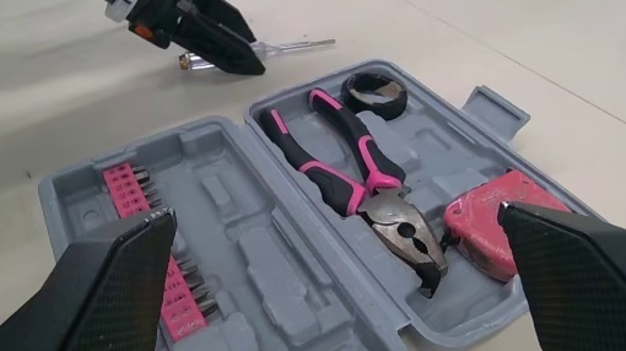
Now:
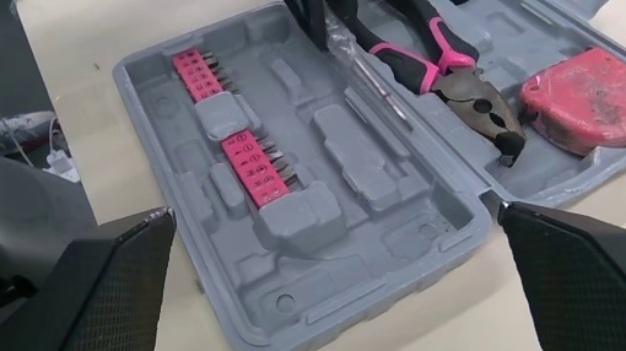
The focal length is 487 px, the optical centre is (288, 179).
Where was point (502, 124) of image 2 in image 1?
[425, 250]
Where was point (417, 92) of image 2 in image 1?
[344, 214]
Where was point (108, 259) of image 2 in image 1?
on the gripper
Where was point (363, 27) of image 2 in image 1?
[295, 144]
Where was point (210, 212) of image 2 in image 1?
hidden
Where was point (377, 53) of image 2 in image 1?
[306, 171]
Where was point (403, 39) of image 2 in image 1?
[334, 156]
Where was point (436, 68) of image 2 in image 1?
[362, 188]
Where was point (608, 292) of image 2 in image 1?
on the gripper
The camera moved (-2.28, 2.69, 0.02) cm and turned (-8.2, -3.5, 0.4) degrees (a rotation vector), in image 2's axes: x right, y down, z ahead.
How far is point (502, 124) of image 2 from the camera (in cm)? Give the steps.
Match in image 1: (425, 250)
Lens distortion: small
Without the rotation = (425, 250) rotated by (8.2, 3.5, -0.4) degrees = (456, 179)
Disparity in y = 179 − 124 = 55 px
Pixels from centre = 179 − 179 = 0 px
Depth = (focal length × move down − pixels from centre × move ahead) ÷ disparity = (487 × 2.69 − 0 × 0.02) ÷ 55 = (1310.03 − 0) ÷ 55 = 1310.03 ÷ 55 = 23.8 cm
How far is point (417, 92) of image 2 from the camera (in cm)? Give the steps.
Match in image 1: (344, 214)
Lens distortion: small
Without the rotation = (344, 214) rotated by (8.2, 3.5, -0.4) degrees = (374, 144)
Disparity in y = 144 − 92 = 52 px
Pixels from centre = 144 − 179 = -35 px
Depth = (focal length × move down − pixels from centre × move ahead) ÷ disparity = (487 × 2.69 − (-35) × 0.02) ÷ 52 = (1310.03 − (-0.7)) ÷ 52 = 1310.73 ÷ 52 = 25.2 cm
